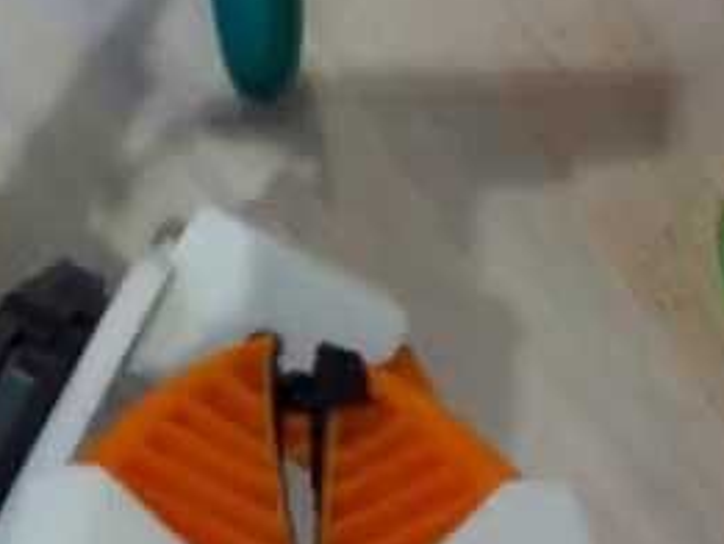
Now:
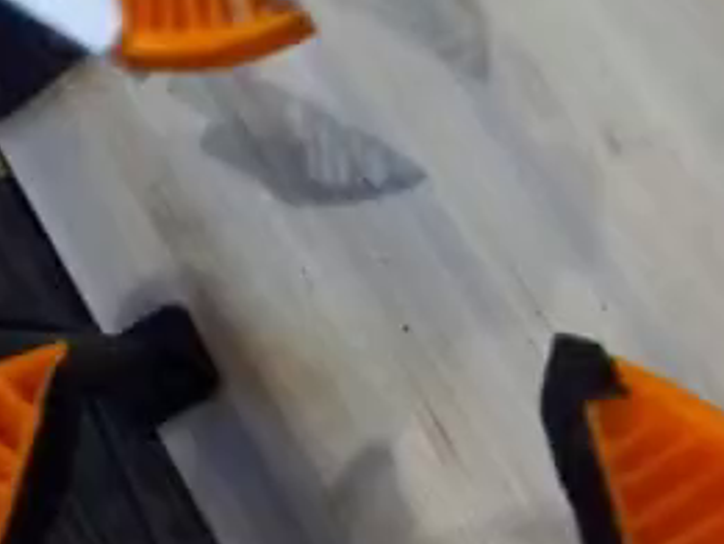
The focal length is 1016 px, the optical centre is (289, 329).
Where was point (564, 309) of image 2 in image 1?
out of view
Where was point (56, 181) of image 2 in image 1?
out of view
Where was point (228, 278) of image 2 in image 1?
out of view
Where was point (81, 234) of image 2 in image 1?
out of view
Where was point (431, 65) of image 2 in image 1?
hidden
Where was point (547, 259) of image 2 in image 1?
out of view
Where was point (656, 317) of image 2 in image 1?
out of view
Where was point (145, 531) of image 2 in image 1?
out of view
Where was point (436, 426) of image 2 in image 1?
out of view
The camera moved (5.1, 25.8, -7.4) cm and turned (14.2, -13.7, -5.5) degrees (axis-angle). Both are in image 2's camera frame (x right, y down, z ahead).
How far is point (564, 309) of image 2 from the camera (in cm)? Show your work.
Same point in image 1: out of view, so can't triangulate
Depth ≈ 42.3 cm
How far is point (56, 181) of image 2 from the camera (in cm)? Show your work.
Same point in image 1: out of view, so can't triangulate
Depth ≈ 49.4 cm
